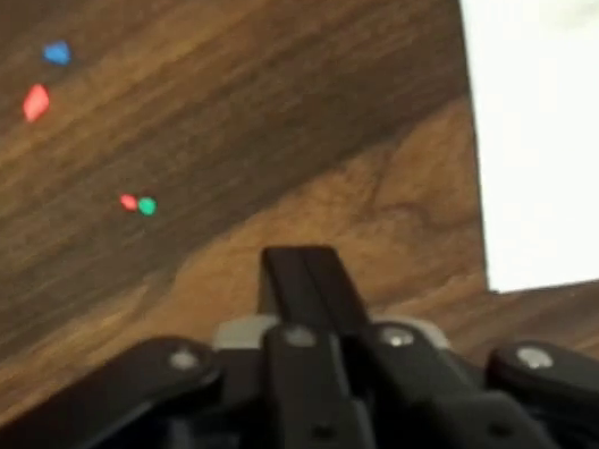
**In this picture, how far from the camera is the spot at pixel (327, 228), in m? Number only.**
0.246

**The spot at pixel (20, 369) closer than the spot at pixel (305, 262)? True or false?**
False.

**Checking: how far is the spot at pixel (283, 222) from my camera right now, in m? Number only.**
0.245

